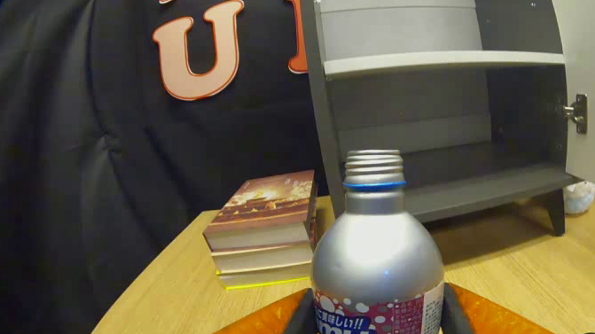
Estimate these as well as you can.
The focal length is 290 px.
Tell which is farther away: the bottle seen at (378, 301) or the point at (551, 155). point at (551, 155)
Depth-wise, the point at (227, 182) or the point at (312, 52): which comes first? point at (312, 52)
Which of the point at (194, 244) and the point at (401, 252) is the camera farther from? point at (194, 244)
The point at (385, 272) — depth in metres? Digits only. 0.095
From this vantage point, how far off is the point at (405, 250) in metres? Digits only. 0.099
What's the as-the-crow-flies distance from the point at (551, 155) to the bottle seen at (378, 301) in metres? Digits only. 0.437
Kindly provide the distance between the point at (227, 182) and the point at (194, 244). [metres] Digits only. 0.271
